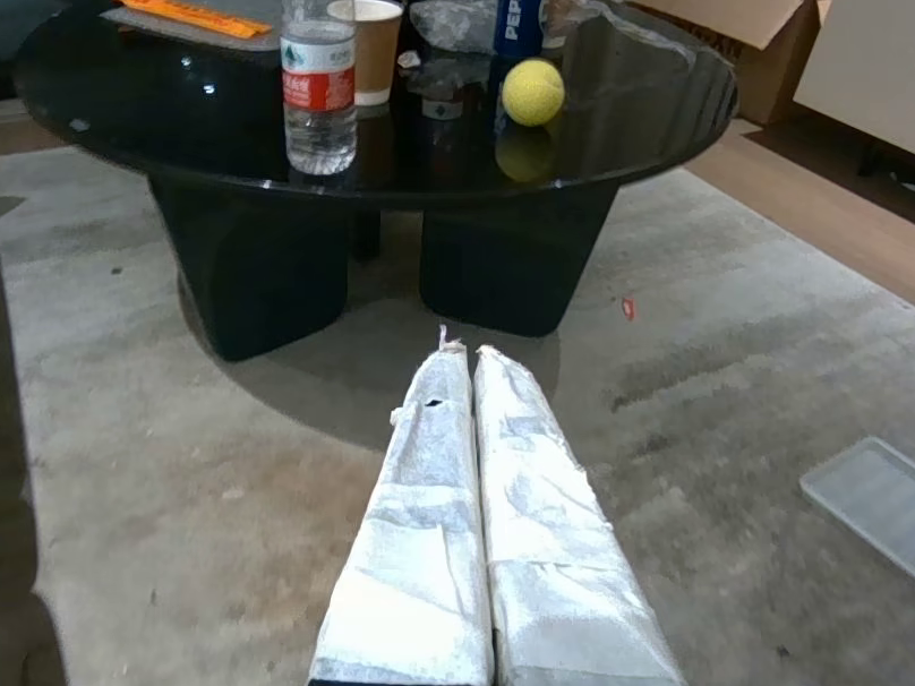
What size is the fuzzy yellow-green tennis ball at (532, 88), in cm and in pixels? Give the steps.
Actual span ≈ 6.7 cm
Opposite edges: (532, 59), (532, 126)
Span in pixels = 126 - 59 = 67 px
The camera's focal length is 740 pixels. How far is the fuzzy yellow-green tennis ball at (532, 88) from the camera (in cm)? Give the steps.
Depth = focal length · actual span / span in pixels = 740 · 6.7 / 67 = 74.0 cm
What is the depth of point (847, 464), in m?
1.039
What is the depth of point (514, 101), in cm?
77.1
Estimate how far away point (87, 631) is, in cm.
81.1
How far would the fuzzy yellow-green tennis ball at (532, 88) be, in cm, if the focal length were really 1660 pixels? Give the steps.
Depth = focal length · actual span / span in pixels = 1660 · 6.7 / 67 = 166.0 cm
